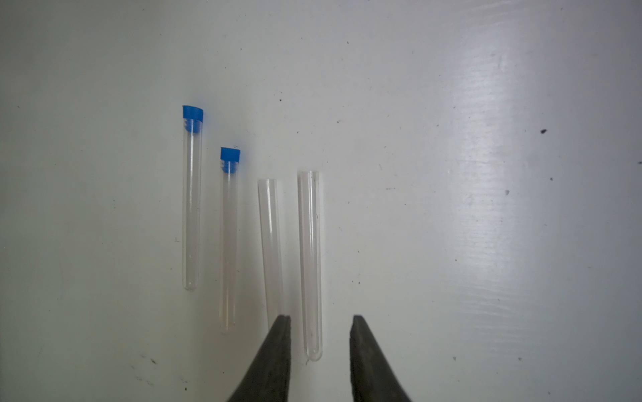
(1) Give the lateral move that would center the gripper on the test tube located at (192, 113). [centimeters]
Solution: left: 11.5
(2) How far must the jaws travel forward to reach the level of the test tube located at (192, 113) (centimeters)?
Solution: 15.2
